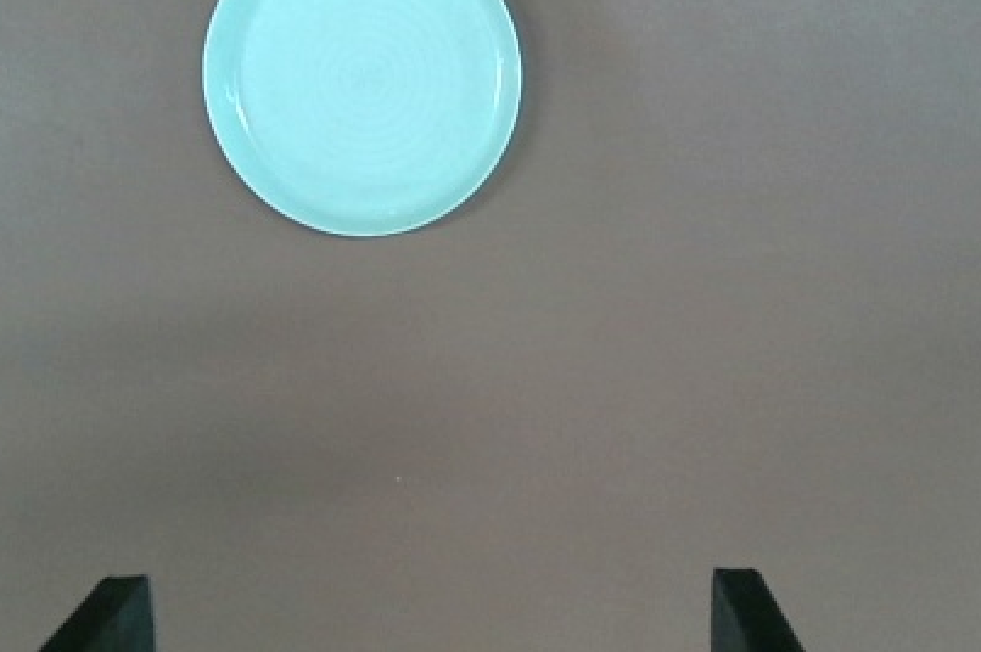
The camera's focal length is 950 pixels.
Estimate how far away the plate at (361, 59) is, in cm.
55.9
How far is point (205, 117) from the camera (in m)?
0.562
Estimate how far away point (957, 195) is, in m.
0.556
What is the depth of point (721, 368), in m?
0.575
